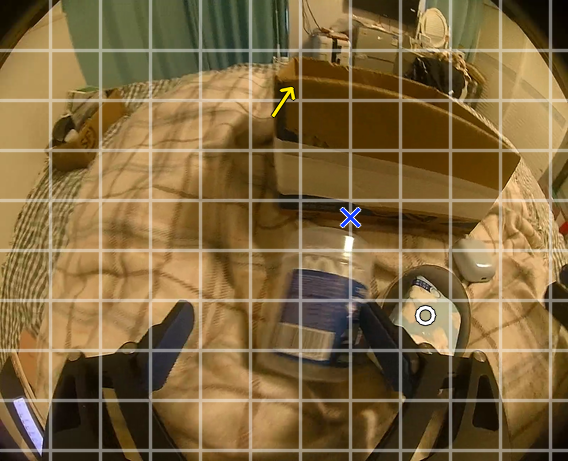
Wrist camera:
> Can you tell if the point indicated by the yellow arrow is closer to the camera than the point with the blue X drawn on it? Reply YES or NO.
YES
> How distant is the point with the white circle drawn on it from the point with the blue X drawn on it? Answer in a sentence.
The distance from the point with the blue X drawn on it to the point with the white circle drawn on it is 9.8 centimeters.
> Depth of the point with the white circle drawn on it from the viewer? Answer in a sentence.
The point with the white circle drawn on it lies at roughly 10.1 centimeters from the camera.
